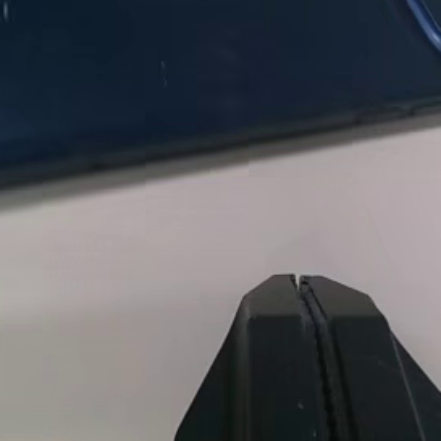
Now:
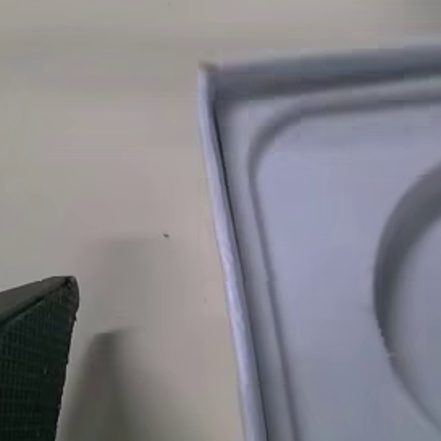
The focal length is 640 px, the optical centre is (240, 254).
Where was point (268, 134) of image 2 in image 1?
out of view
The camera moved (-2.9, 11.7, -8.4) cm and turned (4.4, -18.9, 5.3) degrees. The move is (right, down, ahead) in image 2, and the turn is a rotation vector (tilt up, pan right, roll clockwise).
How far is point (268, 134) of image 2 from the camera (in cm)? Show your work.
Same point in image 1: out of view, so can't triangulate
Depth ≈ 12.5 cm
